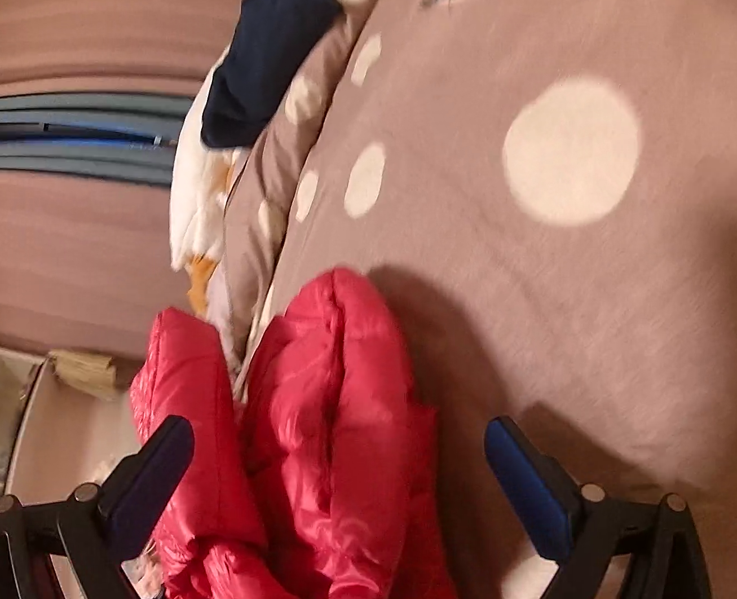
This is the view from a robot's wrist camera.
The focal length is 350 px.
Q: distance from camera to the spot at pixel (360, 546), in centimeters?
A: 9.3 centimeters
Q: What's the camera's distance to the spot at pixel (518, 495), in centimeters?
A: 8.0 centimeters
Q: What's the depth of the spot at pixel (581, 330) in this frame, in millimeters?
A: 102 millimeters
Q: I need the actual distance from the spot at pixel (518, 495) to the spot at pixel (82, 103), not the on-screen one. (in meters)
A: 1.453 meters
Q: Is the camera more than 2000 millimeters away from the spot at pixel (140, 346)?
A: no
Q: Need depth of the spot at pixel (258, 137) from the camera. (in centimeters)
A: 45.2 centimeters
